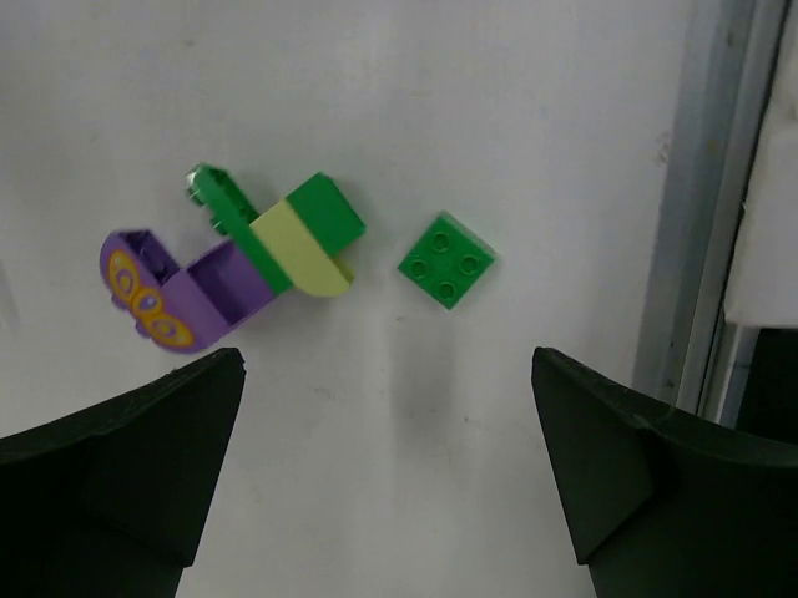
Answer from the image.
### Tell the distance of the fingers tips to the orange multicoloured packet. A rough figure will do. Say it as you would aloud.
orange multicoloured packet not found

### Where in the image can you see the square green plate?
column 447, row 259

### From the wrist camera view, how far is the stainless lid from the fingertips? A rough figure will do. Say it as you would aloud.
can't see any stainless lid

